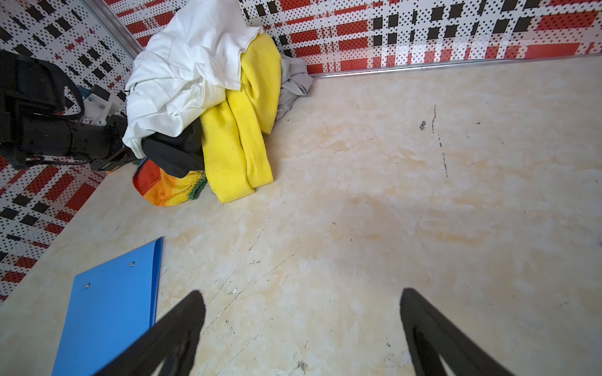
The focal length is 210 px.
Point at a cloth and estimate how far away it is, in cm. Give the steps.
Position in the image: (235, 122)
Edges: (232, 200), (244, 53)
Span in the image = √((244 − 232)² + (200 − 53)²) = 147 px
Real span ≈ 25.8 cm
Depth = focal length × real span ÷ span in the image = 210 × 25.8 ÷ 147 = 36.9 cm
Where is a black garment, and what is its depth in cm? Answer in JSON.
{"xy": [176, 153], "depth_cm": 35.2}
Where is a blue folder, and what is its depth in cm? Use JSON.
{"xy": [111, 310], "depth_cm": 33.0}
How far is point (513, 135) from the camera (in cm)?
30.8
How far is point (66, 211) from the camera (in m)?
0.54
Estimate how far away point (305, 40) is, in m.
0.51
